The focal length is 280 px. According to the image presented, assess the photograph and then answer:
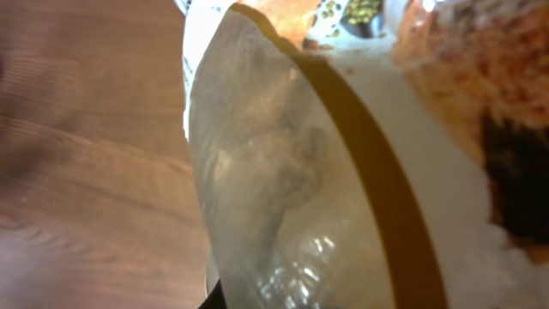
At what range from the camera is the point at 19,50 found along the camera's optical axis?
19.59 inches

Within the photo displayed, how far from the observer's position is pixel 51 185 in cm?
45.2

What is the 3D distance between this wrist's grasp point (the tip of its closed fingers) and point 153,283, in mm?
384

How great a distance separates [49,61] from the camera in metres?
0.483

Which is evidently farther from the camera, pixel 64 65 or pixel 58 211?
pixel 64 65

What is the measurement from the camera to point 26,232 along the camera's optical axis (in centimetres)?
45.1

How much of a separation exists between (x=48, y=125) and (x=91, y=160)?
10.9cm

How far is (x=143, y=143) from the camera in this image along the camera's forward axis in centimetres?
43.0

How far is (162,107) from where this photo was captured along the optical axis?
0.431 m

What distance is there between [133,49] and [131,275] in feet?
1.162

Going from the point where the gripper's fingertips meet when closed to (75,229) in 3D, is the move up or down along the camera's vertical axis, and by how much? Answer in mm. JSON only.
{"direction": "down", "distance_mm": 85}

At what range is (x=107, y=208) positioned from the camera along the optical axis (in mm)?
428

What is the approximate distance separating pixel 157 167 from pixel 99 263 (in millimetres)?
170

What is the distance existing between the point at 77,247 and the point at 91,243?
0.026m

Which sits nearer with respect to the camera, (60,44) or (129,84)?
(129,84)

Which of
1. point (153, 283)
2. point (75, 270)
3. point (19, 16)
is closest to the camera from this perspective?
point (153, 283)

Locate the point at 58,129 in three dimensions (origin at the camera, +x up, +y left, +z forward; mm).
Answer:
(40, 358, 462)

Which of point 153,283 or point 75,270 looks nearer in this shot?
point 153,283

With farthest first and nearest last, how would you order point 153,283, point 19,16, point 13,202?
point 19,16, point 13,202, point 153,283

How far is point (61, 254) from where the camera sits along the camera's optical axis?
17.11 inches

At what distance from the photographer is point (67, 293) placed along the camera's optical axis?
425 mm

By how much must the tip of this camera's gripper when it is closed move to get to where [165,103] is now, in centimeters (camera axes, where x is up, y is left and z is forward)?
(11.2, 16.4, 33.6)

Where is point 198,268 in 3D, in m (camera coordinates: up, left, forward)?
(-0.162, 0.104, 0.391)

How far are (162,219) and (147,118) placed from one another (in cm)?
15.8

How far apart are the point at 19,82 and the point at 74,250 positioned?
12.38 inches

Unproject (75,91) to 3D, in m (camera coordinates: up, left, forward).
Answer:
(0.104, 0.331, 0.465)
